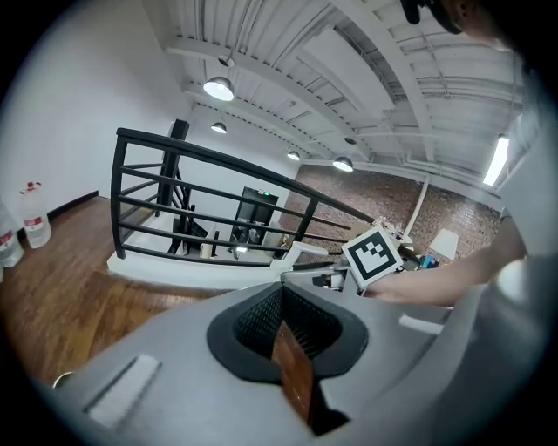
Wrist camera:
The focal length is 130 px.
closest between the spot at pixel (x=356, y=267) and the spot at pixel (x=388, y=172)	spot at pixel (x=356, y=267)
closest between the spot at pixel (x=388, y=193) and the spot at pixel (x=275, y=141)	spot at pixel (x=388, y=193)
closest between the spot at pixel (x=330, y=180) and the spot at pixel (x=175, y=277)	spot at pixel (x=175, y=277)
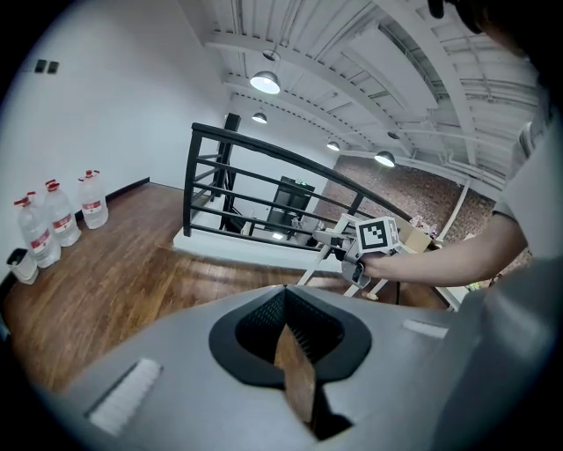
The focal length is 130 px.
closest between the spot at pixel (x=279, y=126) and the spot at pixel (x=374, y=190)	spot at pixel (x=374, y=190)
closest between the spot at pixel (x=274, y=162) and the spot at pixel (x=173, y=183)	spot at pixel (x=173, y=183)
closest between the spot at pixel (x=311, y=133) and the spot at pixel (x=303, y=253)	spot at pixel (x=303, y=253)
